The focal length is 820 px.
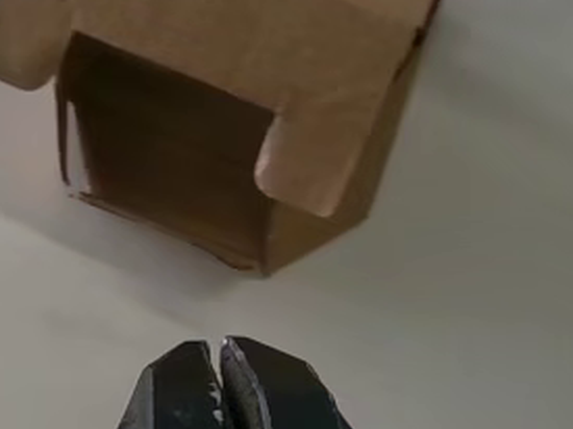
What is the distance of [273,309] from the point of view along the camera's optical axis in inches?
7.49

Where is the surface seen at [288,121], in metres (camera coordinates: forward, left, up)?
(0.172, 0.000, 0.019)

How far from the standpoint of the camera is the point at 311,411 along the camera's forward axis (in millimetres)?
69

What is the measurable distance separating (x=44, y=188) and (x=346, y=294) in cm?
7.6

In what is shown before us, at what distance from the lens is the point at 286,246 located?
0.638ft

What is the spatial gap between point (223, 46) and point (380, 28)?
0.105 feet

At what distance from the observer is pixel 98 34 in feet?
0.56

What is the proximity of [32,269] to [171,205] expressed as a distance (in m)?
0.04

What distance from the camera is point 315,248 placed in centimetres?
20.5

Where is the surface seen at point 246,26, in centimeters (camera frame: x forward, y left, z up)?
(17.6, 0.9, 3.9)

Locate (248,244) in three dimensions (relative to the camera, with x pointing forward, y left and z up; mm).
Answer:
(190, 9, -7)

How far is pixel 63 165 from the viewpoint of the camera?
0.19 meters

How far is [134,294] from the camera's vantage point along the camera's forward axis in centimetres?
18.2

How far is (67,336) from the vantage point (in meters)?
0.17

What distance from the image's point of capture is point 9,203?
0.607ft
